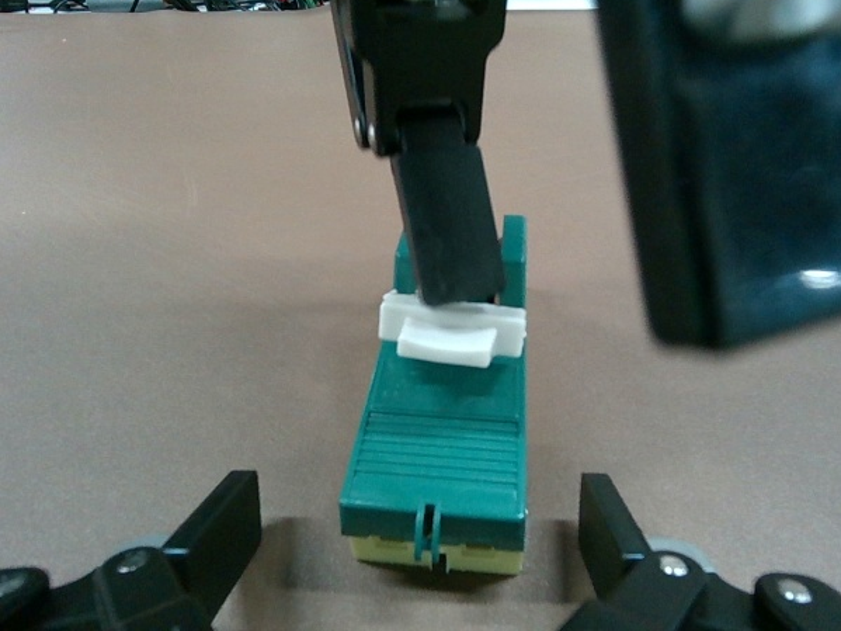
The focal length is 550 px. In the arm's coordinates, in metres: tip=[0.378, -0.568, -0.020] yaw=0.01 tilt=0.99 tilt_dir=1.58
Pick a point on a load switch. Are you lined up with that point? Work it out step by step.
Load switch: at (442, 434)
Where the gripper would land, going straight down: (419, 505)
Offset right in the image ≈ 0.008 m
Offset up in the image ≈ -0.005 m, ignoring height (the point only appears above the landing spot because of the viewpoint)
Image right, in the arm's axes = (cos(yaw), sin(yaw)) = (cos(0.01), sin(0.01)) = (1.000, 0.010)
Image up, in the arm's axes = (-sin(yaw), cos(yaw)) = (-0.010, 1.000)
Move = offset right × image right + offset up × image up = 0.008 × (1.000, 0.010) + (-0.005) × (-0.010, 1.000) = (0.008, -0.005) m
New position = tip + move = (0.378, -0.568) + (0.008, -0.005) = (0.386, -0.573) m
Length of the move = √(0.008² + (-0.005)²) = 0.009 m
Lined up (within 0.02 m)? 0.009 < 0.02, so yes
